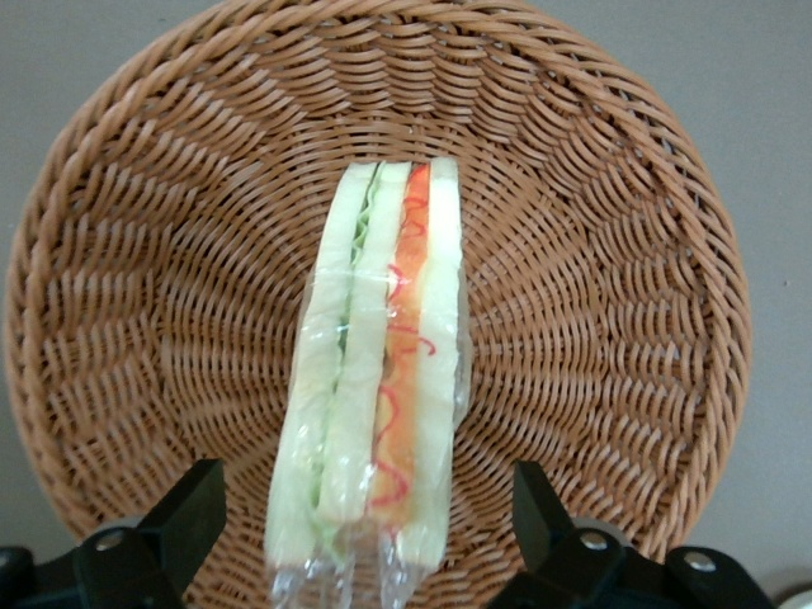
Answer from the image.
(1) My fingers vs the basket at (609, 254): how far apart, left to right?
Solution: Right: 103 millimeters
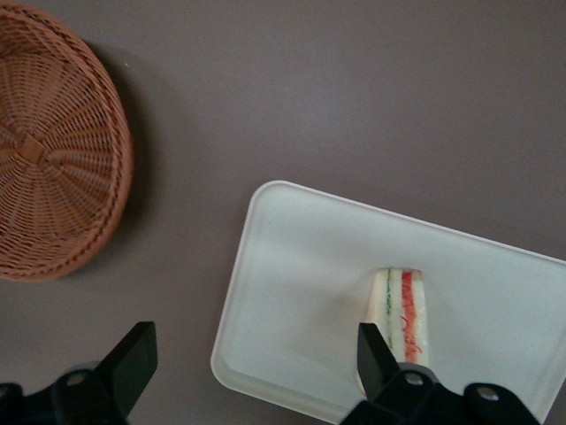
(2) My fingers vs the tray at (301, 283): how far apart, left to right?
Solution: Right: 32 millimeters
